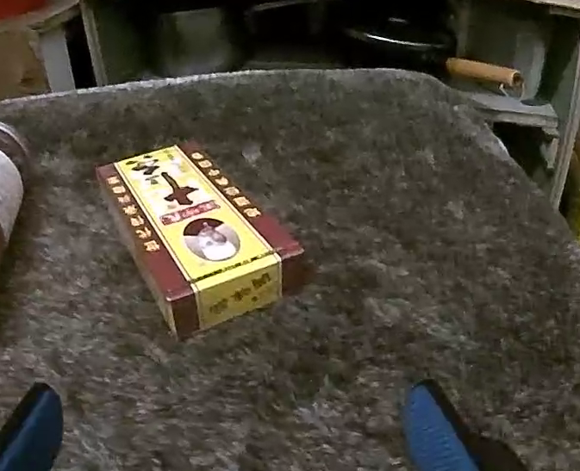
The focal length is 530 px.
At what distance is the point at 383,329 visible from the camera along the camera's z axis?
201mm

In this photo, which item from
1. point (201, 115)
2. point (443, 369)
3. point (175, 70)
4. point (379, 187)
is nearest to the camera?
point (443, 369)

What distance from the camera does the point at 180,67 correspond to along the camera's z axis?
0.838 metres

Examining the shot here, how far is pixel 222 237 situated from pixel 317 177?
0.089m

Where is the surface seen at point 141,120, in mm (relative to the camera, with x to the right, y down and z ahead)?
(-104, -82, 360)

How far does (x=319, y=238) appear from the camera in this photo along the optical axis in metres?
0.247

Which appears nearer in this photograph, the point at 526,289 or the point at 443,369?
the point at 443,369

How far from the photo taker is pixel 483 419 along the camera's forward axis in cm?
16.6

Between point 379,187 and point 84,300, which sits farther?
point 379,187

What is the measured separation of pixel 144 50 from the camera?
33.34 inches

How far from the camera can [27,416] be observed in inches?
3.57

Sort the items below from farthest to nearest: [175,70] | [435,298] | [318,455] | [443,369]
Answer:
[175,70] > [435,298] > [443,369] > [318,455]

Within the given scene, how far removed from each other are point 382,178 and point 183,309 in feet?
0.462

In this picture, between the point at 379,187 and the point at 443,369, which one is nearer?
the point at 443,369

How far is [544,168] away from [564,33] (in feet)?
0.705

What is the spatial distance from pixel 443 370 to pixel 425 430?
8.2cm

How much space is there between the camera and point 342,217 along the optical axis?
0.849 ft

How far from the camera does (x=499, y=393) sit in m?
0.174

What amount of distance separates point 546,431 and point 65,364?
18.0cm

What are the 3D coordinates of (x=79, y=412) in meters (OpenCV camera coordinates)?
(-0.075, 0.064, 0.173)

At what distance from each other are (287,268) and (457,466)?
0.132 m

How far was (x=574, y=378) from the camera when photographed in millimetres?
174

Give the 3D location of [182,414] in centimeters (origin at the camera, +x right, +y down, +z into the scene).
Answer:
(-3.6, 6.2, 17.3)
